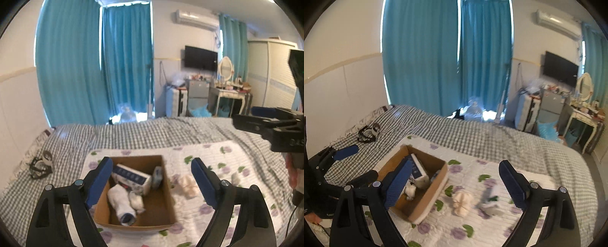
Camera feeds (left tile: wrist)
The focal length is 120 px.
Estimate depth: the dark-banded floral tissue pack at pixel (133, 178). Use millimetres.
309 millimetres.

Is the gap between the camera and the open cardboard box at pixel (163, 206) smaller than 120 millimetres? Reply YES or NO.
NO.

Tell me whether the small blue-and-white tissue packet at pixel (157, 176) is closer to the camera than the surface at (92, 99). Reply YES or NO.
YES.

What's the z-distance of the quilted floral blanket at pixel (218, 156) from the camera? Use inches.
17.8 inches.

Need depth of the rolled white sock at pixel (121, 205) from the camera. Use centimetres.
25.9 centimetres.

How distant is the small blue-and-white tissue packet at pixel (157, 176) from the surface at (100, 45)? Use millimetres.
2233 millimetres.

